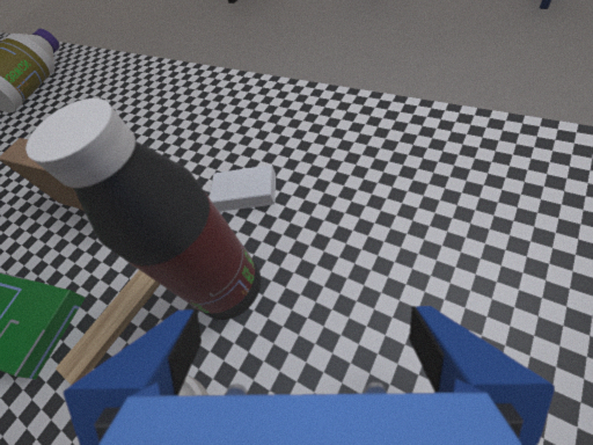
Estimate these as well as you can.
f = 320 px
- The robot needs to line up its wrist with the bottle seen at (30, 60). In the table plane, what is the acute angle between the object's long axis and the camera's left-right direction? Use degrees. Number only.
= 76
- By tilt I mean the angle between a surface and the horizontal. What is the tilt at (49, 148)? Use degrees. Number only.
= 0
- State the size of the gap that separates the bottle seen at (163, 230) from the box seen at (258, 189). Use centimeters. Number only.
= 4.0
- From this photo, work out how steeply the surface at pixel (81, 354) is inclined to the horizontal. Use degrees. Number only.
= 0
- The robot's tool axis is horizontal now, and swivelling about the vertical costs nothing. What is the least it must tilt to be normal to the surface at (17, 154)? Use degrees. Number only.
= 90
